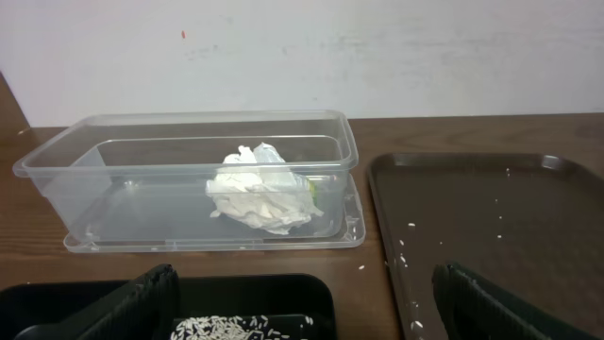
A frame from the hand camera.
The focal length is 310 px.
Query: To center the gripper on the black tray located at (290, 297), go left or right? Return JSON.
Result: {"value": "left"}
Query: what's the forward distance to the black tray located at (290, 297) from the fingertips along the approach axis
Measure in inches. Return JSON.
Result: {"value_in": 4.3}
